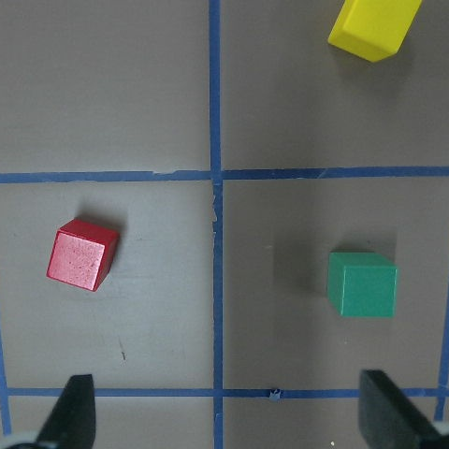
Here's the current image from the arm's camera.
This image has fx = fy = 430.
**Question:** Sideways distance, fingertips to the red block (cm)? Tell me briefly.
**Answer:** It's 11.0 centimeters left.

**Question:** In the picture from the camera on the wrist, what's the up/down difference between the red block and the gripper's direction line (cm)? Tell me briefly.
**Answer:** Shift 1.0 centimeters up to line up.

